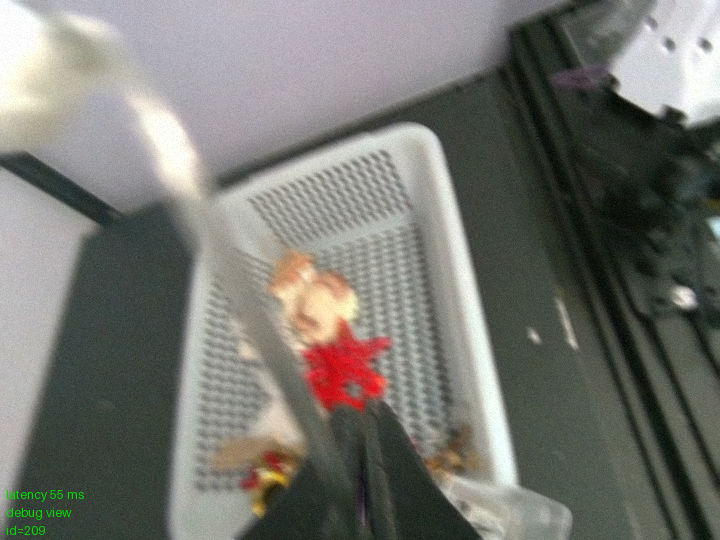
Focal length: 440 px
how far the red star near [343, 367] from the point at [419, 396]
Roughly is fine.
Roughly 8 cm in a straight line.
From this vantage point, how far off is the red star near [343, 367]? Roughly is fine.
The camera is 43 cm from the red star near [343, 367].
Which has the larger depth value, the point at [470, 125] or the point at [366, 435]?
I'd go with the point at [470, 125].
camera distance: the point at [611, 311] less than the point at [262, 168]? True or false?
True
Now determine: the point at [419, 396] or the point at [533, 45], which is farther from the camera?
The point at [533, 45] sits farther back.
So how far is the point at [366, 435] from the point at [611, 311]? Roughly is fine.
Straight line: 38 cm.
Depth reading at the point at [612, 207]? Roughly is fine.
That's 38 cm.
